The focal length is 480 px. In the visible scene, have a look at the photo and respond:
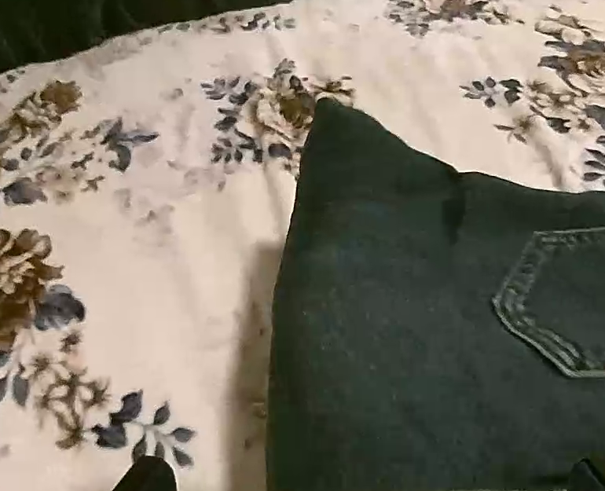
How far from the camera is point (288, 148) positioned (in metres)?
0.480

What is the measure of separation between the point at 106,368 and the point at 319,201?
23.5 centimetres

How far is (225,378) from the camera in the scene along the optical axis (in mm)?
341

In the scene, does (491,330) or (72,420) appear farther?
(72,420)

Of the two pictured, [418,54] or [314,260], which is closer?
[314,260]

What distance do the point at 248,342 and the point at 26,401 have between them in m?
0.205

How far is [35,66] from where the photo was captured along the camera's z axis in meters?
0.700

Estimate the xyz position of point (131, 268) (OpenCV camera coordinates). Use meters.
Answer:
(-0.153, 0.016, 0.413)

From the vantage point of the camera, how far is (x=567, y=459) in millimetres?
152

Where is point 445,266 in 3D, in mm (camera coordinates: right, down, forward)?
(66, 9, 215)

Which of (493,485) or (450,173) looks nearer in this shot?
(493,485)

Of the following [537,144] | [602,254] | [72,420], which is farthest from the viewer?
[537,144]

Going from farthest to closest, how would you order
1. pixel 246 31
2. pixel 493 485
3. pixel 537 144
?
pixel 246 31 > pixel 537 144 > pixel 493 485

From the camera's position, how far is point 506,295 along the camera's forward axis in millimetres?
203

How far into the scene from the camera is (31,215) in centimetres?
47.6

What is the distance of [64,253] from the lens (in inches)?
17.15

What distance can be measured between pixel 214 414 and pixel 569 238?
0.844 feet

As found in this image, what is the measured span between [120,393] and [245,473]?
0.120 metres

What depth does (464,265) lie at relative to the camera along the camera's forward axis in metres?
0.216

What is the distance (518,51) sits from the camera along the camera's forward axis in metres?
0.567

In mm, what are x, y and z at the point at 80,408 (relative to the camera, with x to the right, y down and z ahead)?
(-180, 120, 339)

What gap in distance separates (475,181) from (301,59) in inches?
15.53
